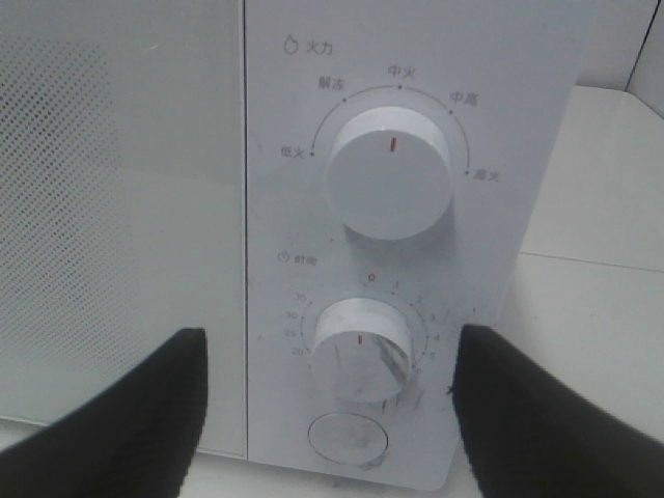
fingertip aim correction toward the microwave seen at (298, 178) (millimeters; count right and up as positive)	(-10, 27)
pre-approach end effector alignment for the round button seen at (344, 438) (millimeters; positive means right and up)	(7, -99)
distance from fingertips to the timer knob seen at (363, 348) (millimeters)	64
